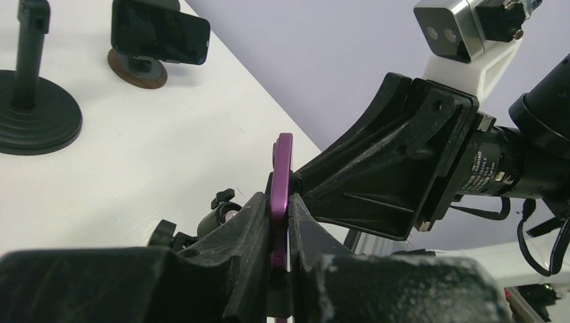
If you swept your gaze across the photo from one side edge to the other, which edge, left or right, should you start from to reach the gooseneck stand at (40, 112) as late as possible? -> right
Is a small rightward camera yaw a good way to centre the phone? -> no
